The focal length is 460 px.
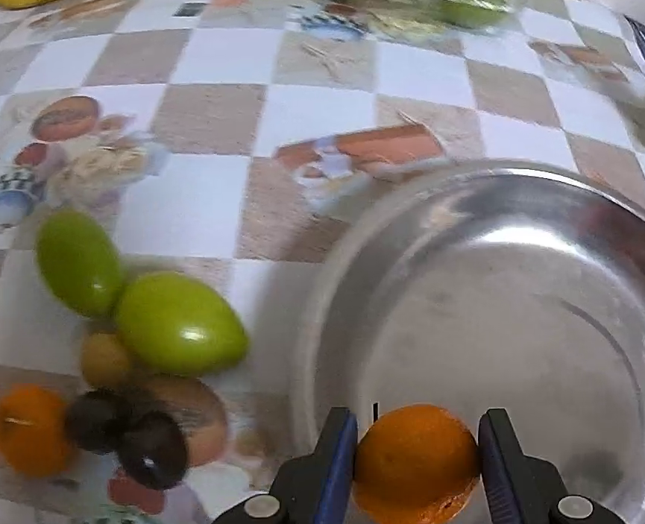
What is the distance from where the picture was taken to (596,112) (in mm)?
294

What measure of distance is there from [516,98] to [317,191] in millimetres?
166

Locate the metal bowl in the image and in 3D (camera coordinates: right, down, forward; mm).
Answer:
(524, 238), at (105, -14, 222)

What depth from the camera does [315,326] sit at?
164mm

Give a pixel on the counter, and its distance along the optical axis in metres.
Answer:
(226, 74), 0.274 metres

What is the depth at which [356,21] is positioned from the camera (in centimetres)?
31.4

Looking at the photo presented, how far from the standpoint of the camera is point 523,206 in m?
0.217

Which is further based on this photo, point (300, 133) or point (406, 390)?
point (300, 133)

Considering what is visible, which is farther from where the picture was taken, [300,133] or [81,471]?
[300,133]

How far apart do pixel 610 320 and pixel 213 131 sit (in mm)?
242

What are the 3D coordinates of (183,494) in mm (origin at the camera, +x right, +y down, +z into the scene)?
(-59, 90, 160)

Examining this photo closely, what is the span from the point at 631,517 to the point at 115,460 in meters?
0.236

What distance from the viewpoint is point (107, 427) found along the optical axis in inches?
5.99

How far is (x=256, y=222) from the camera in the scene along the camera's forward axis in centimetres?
22.2

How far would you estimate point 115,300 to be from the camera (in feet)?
0.598

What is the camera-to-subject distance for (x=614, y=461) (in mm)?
170

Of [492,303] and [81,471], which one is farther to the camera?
[492,303]

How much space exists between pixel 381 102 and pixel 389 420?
212 millimetres

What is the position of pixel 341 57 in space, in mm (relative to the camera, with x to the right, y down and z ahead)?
(8, -138, 288)
